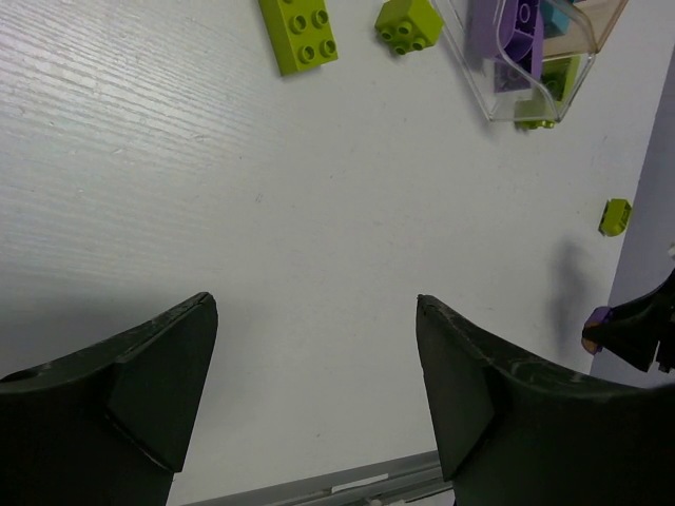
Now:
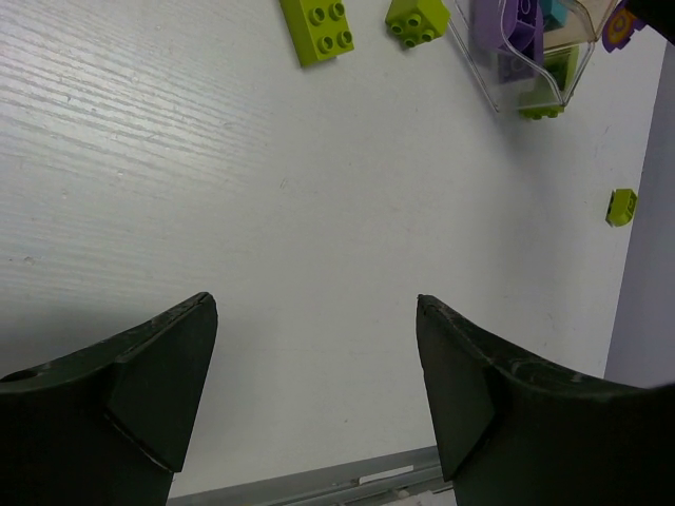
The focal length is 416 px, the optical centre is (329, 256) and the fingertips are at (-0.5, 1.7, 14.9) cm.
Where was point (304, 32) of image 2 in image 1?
[284, 41]
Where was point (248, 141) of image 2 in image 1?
[221, 155]
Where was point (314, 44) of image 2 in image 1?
[294, 54]
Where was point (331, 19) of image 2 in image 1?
[314, 27]
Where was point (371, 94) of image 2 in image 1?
[357, 104]
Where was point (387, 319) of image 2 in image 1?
[365, 334]
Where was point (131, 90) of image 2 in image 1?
[92, 101]
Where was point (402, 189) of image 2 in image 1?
[386, 202]
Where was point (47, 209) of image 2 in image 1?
out of view
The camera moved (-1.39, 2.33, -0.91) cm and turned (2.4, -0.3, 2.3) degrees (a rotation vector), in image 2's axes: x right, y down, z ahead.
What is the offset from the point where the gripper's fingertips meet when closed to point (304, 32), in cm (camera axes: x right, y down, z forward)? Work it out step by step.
Same point in image 1: (284, 41)
Lens distortion: small
Corrected for the turn = (284, 41) rotated by (-2.4, 0.3, -2.3) degrees = (279, 65)
Parallax in y = 65 - 32 = 33 px
Pixels from centre = 65 - 256 = -191 px
Depth = (focal length × move down - pixels from centre × move ahead) / parallax = (416 × 2.33 - (-191) × (-0.91)) / 33 = (969.28 - 173.81) / 33 = 795.47 / 33 = 24.1 cm
Right of the camera ≈ -1.5 cm
Down from the camera ≈ -13.2 cm
Offset = (right, down, depth) - fingertips = (-1.5, -13.2, 24.1) - (-0.5, 1.7, 14.9) = (-1.0, -14.9, 9.2) cm
If I closed now, would that point be between the fingertips? no
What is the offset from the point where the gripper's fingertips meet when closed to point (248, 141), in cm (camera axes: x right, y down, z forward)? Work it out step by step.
Same point in image 1: (221, 155)
Lens distortion: small
Corrected for the turn = (221, 155) rotated by (-2.4, 0.3, -2.3) degrees = (221, 178)
Parallax in y = 178 - 141 = 37 px
Pixels from centre = 178 - 256 = -78 px
Depth = (focal length × move down - pixels from centre × move ahead) / parallax = (416 × 2.33 - (-78) × (-0.91)) / 37 = (969.28 - 70.98) / 37 = 898.3 / 37 = 24.3 cm
Right of the camera = (x - centre x) × depth / focal length = (248 - 329) × 24.3 / 416 = -4.7 cm
Down from the camera = (y - centre y) × depth / focal length = (141 - 256) × 24.3 / 416 = -6.7 cm
Offset = (right, down, depth) - fingertips = (-4.7, -6.7, 24.3) - (-0.5, 1.7, 14.9) = (-4.2, -8.4, 9.4) cm
If I closed now, would that point be between the fingertips? no
